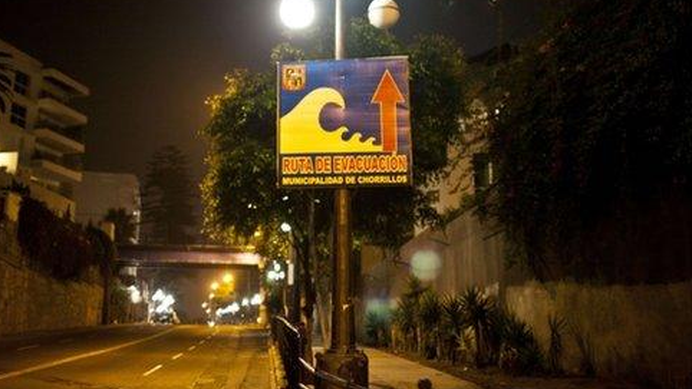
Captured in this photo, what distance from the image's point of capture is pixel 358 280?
132 ft

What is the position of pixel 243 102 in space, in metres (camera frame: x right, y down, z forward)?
(-2.84, -2.55, 20.68)

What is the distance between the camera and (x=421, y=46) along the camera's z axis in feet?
67.6

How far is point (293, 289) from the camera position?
105 feet

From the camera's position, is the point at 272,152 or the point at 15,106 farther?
the point at 15,106

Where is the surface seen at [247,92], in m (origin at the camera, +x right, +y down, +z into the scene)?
(-2.74, -2.85, 20.80)

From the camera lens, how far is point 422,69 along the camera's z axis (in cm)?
2028

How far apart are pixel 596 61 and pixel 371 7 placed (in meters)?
4.64

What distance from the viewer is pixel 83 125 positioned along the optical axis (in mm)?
77959

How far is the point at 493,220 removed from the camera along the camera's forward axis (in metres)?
19.2

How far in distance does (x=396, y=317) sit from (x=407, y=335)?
0.76 m

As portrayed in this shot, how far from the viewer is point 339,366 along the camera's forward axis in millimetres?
8339

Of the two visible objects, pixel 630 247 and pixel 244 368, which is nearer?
pixel 630 247

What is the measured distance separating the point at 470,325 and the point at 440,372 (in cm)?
131

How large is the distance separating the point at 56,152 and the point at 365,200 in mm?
59051

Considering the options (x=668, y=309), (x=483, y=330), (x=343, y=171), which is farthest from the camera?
(x=483, y=330)

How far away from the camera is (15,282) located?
135ft

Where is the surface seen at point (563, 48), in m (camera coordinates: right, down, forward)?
(3.96, -2.67, 13.44)

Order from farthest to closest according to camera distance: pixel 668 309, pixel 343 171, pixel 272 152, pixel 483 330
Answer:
pixel 272 152 → pixel 483 330 → pixel 668 309 → pixel 343 171

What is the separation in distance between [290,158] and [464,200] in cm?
1382

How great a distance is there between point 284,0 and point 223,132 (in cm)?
1177

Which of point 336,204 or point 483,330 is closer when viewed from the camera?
point 336,204

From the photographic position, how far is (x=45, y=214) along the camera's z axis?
152ft
